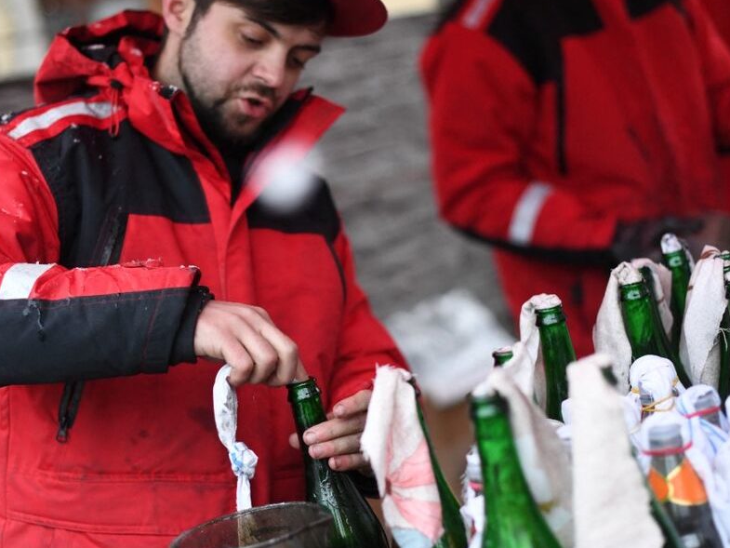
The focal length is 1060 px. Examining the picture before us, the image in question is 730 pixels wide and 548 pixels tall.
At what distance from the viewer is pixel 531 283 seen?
303 centimetres

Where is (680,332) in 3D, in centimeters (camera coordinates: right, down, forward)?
(56, 10, 188)

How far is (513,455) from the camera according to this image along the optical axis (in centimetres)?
118

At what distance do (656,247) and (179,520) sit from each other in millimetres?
1414

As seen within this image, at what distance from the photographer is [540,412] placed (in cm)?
125

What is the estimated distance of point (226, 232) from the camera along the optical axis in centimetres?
187

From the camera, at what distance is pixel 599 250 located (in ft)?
9.11

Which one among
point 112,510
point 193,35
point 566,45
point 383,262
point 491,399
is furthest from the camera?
point 383,262

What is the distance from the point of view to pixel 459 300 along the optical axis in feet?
15.1

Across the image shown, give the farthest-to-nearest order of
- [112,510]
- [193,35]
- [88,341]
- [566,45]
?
[566,45] → [193,35] → [112,510] → [88,341]

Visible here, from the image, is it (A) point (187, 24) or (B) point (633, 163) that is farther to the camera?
(B) point (633, 163)

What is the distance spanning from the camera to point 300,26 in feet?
6.64

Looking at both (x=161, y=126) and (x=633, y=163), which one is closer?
(x=161, y=126)

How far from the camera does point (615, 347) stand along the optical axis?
167cm

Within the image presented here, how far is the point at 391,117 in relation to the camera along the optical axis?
4.64 metres

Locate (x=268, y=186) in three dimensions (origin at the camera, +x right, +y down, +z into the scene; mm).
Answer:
(-185, -167, 2017)

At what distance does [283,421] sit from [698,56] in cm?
192

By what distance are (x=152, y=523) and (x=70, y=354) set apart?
396 millimetres

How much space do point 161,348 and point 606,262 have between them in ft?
5.36

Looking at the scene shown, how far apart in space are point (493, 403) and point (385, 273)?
342 centimetres

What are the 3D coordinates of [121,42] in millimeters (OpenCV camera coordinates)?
(-481, -457, 2070)

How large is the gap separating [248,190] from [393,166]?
2739mm

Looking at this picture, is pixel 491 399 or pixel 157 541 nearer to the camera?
pixel 491 399
